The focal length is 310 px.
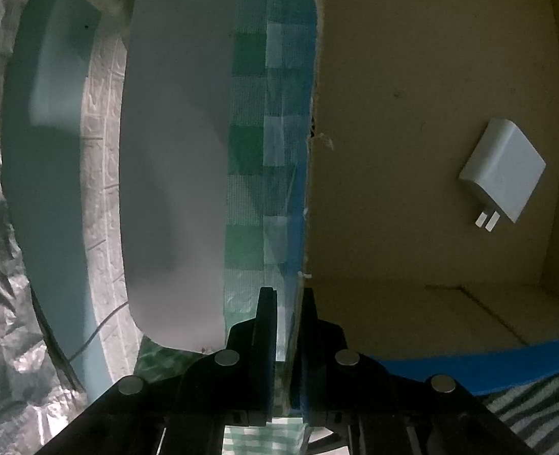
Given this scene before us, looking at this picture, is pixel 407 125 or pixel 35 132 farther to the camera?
pixel 35 132

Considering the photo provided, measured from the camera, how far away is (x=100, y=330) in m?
0.55

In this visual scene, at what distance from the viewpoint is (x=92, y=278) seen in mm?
516

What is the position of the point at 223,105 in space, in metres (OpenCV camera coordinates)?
(-0.033, -0.071, 0.172)

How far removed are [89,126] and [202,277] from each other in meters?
0.43

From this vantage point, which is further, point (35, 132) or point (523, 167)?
point (35, 132)

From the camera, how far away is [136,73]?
0.17 m

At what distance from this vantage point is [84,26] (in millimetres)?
361

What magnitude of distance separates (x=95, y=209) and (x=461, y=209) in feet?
1.86

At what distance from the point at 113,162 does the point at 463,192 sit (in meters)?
0.59

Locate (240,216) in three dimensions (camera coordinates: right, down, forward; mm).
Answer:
(-24, -7, 187)

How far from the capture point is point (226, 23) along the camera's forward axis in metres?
0.16

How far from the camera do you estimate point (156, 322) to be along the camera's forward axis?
0.20 meters

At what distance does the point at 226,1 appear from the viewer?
0.512ft

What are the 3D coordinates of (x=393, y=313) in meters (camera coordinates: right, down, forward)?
(0.061, 0.046, 0.156)

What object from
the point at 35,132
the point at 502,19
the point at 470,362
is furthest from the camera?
the point at 35,132

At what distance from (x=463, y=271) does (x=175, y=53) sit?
0.781ft

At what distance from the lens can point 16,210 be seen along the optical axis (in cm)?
31.1

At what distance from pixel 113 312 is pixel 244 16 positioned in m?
0.63

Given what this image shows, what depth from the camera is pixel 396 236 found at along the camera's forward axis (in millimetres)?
181

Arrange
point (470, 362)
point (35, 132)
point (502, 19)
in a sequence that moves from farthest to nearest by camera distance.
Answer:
point (35, 132)
point (502, 19)
point (470, 362)

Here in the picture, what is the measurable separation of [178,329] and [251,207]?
0.337 feet
